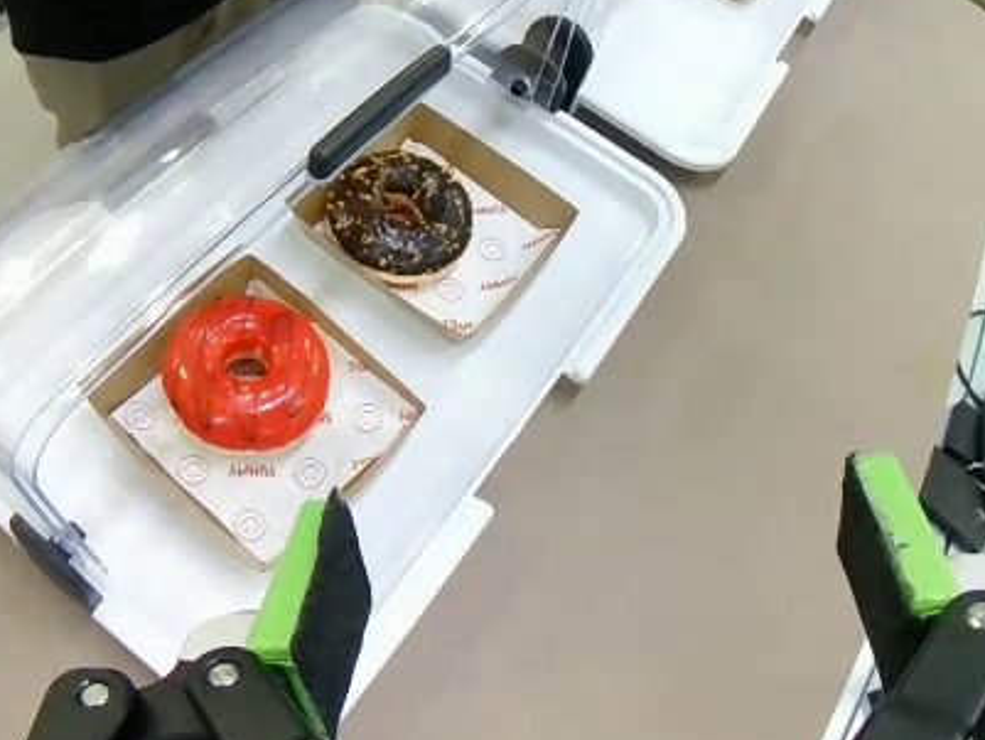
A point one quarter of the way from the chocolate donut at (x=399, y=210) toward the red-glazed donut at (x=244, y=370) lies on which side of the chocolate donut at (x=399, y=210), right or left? Left.
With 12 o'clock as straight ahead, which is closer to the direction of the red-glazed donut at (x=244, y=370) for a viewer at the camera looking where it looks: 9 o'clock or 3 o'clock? 9 o'clock.
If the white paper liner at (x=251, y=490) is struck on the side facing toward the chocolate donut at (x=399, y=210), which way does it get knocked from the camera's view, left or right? Left.
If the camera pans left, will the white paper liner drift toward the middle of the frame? Yes.
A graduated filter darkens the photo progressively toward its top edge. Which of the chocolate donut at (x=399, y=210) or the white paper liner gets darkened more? The chocolate donut.
